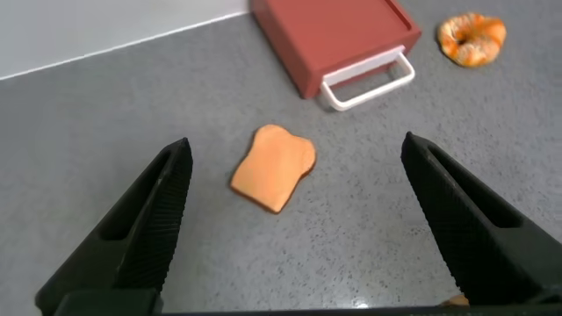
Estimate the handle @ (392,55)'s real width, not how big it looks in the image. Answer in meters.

0.059

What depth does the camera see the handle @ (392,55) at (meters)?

0.450

